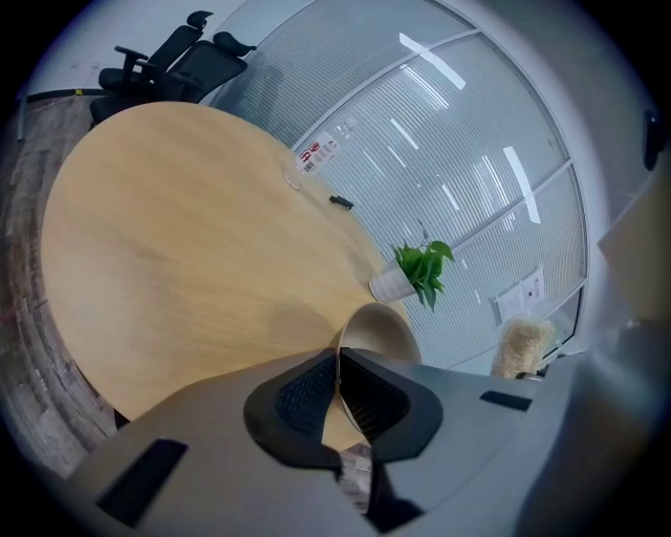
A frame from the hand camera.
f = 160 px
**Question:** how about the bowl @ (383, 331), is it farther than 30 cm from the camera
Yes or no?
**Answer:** No

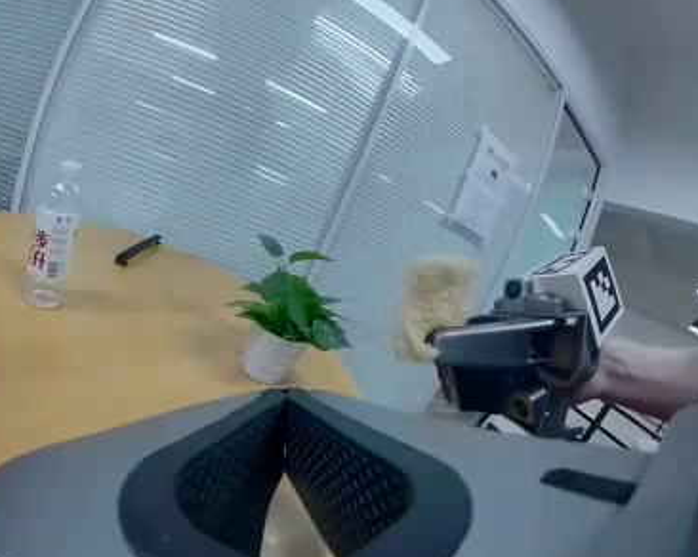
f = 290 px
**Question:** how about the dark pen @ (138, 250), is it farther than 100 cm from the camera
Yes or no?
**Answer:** No

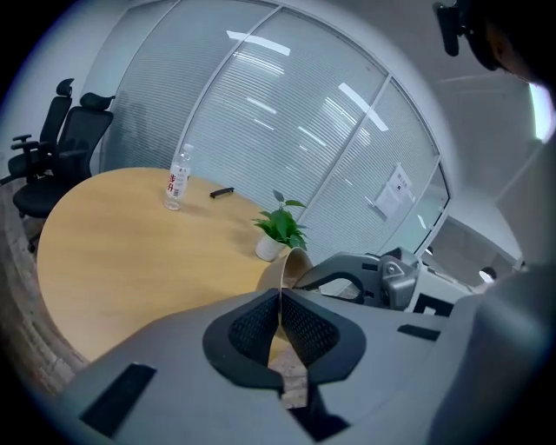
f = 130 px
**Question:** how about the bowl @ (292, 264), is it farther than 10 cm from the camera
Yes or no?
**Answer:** Yes

